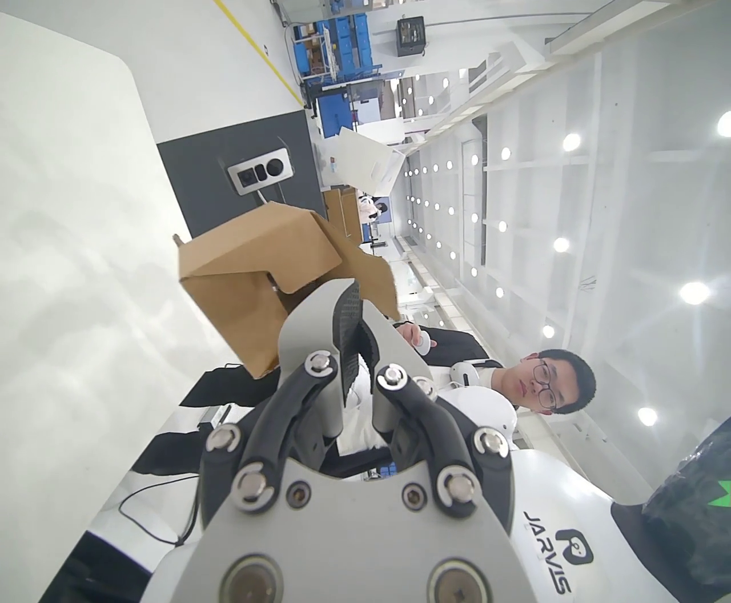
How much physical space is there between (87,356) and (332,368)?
43.3cm

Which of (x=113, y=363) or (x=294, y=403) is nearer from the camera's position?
(x=294, y=403)

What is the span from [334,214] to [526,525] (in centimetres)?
111.5

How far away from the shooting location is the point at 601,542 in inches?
9.14

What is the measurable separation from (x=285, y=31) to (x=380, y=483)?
21.849 ft

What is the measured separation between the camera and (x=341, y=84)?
530.2 centimetres

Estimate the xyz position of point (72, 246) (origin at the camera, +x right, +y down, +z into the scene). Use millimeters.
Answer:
(-378, -78, 338)

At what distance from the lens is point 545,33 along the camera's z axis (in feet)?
13.246

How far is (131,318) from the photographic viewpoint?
416 millimetres

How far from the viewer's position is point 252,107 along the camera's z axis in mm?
2783

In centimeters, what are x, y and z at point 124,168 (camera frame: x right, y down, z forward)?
(-38.9, -22.8, 43.0)

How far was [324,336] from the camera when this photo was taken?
0.100m

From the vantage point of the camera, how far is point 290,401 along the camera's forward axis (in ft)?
0.259

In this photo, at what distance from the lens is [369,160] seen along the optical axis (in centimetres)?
108.8

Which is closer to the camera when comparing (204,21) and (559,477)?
(559,477)

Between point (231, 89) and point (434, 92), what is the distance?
5.678 m

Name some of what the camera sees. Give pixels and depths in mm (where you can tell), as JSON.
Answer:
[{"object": "counter", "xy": [59, 227], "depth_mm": 322}, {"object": "carton", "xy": [246, 276]}]
